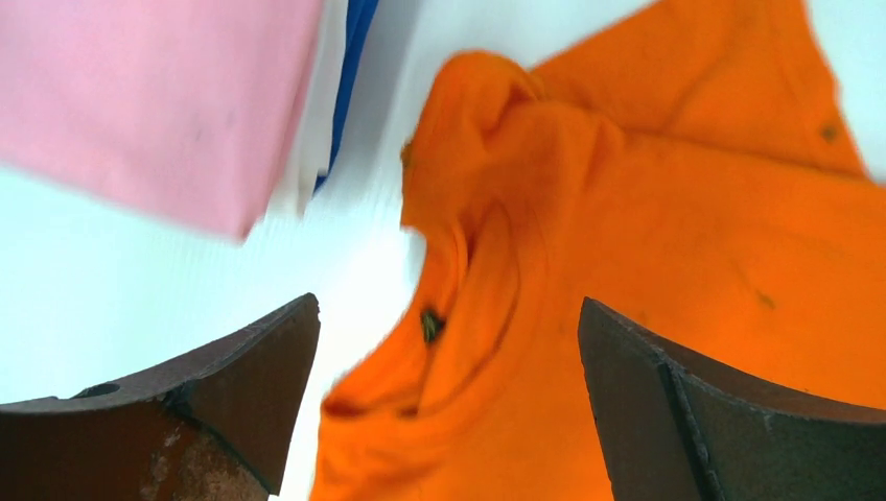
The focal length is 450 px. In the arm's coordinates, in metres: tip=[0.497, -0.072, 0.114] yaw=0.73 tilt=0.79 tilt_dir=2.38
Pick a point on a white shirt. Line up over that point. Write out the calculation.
White shirt: at (319, 116)
Going straight down, the gripper lands at: (460, 269)
Offset right in the picture: about -0.052 m
Offset up in the picture: about 0.068 m
Picture right, in the arm's axes = (cos(yaw), sin(yaw)) = (cos(0.73), sin(0.73)) = (0.745, 0.667)
Picture up, in the arm's axes = (-sin(yaw), cos(yaw)) = (-0.667, 0.745)
Move = offset right * picture right + offset up * picture up = -0.052 * (0.745, 0.667) + 0.068 * (-0.667, 0.745) = (-0.084, 0.016) m
Goal = tip + move = (0.497, -0.072) + (-0.084, 0.016) = (0.413, -0.056) m
Distance to move = sqrt((-0.084)^2 + 0.016^2) = 0.086 m
Lined up already (within 0.02 m)? 0.086 >= 0.02, so no
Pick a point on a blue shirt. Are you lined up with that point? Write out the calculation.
Blue shirt: at (354, 63)
Going straight down, the gripper lands at: (460, 269)
Offset right in the picture: about -0.055 m
Offset up in the picture: about 0.105 m
Picture right, in the arm's axes = (cos(yaw), sin(yaw)) = (cos(0.73), sin(0.73)) = (0.745, 0.667)
Picture up, in the arm's axes = (-sin(yaw), cos(yaw)) = (-0.667, 0.745)
Move = offset right * picture right + offset up * picture up = -0.055 * (0.745, 0.667) + 0.105 * (-0.667, 0.745) = (-0.111, 0.042) m
Goal = tip + move = (0.497, -0.072) + (-0.111, 0.042) = (0.386, -0.030) m
Distance to move = sqrt((-0.111)^2 + 0.042^2) = 0.119 m
Lined up (within 0.02 m)? 0.119 >= 0.02, so no
